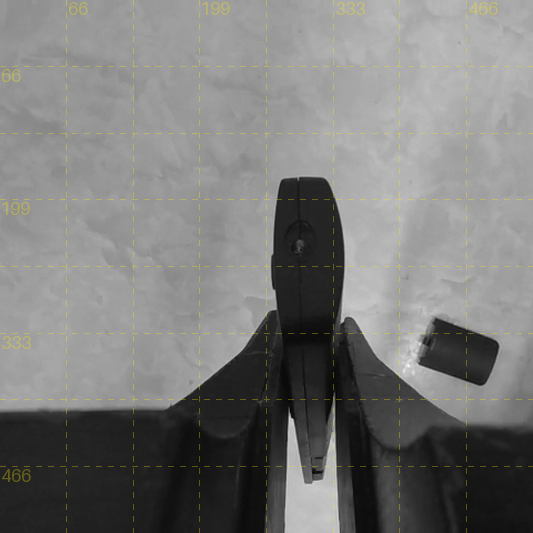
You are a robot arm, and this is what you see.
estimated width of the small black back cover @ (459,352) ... 0.038 m
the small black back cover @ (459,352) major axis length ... 0.060 m
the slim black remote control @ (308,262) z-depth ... 0.098 m
